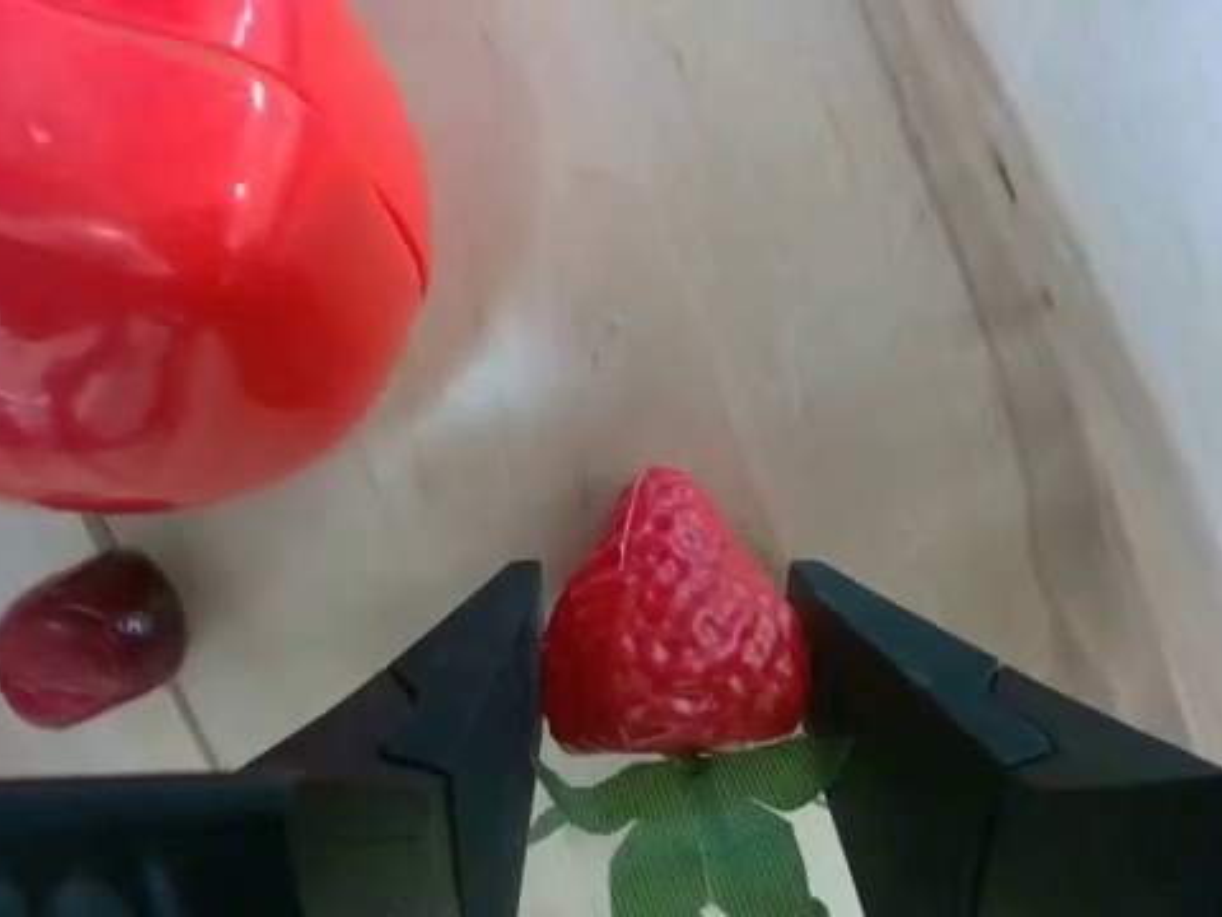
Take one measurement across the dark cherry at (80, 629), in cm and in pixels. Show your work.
Actual span ≈ 1.8 cm
Endpoints: (53, 576), (120, 704)
Apparent span = √((120 - 53)² + (704 - 576)²) = 144 px
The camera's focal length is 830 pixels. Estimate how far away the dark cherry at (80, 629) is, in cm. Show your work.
Depth = focal length · actual span / apparent span = 830 · 1.8 / 144 = 10.4 cm
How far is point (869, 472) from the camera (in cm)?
11.2
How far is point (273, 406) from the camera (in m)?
0.069
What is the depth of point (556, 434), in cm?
11.2
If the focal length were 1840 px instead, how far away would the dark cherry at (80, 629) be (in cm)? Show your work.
Depth = focal length · actual span / apparent span = 1840 · 1.8 / 144 = 23.0 cm
